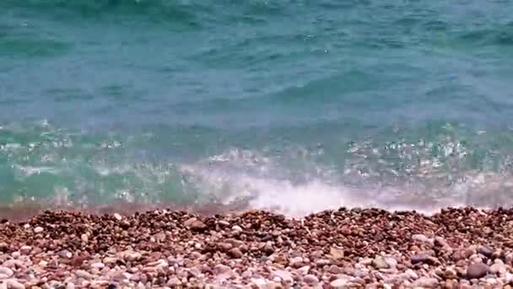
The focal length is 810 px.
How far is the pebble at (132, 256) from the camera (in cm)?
584.0
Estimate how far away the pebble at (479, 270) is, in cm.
559.4
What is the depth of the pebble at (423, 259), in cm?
588.3
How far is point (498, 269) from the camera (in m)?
5.645
